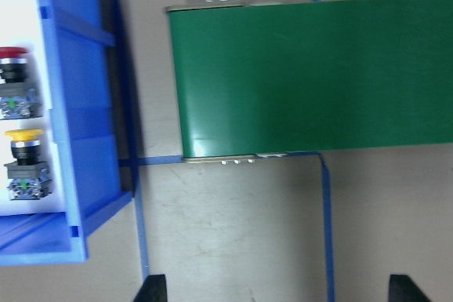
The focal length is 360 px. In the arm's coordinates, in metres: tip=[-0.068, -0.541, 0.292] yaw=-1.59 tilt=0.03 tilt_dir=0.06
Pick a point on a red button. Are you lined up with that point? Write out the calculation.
Red button: pixel (8, 52)
Where the gripper would land: (265, 177)
Error right in the picture ≈ -0.270 m
Error up in the picture ≈ 0.149 m
Picture right, in the arm's axes = (cos(yaw), sin(yaw)) = (cos(-1.59), sin(-1.59)) = (-0.019, -1.000)
Picture up, in the arm's axes = (-sin(yaw), cos(yaw)) = (1.000, -0.019)
Move = error right * picture right + error up * picture up = -0.270 * (-0.019, -1.000) + 0.149 * (1.000, -0.019) = (0.154, 0.267) m
New position = tip + move = (-0.068, -0.541) + (0.154, 0.267) = (0.086, -0.274) m
Length of the move = sqrt(0.154^2 + 0.267^2) = 0.308 m
Lined up (within 0.02 m)? 0.308 >= 0.02, so no
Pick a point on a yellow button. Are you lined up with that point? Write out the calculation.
Yellow button: pixel (21, 134)
Where the gripper would land: (265, 177)
Error right in the picture ≈ -0.267 m
Error up in the picture ≈ 0.062 m
Picture right, in the arm's axes = (cos(yaw), sin(yaw)) = (cos(-1.59), sin(-1.59)) = (-0.019, -1.000)
Picture up, in the arm's axes = (-sin(yaw), cos(yaw)) = (1.000, -0.019)
Move = error right * picture right + error up * picture up = -0.267 * (-0.019, -1.000) + 0.062 * (1.000, -0.019) = (0.067, 0.266) m
New position = tip + move = (-0.068, -0.541) + (0.067, 0.266) = (-0.001, -0.275) m
Length of the move = sqrt(0.067^2 + 0.266^2) = 0.274 m
Lined up (within 0.02 m)? 0.274 >= 0.02, so no
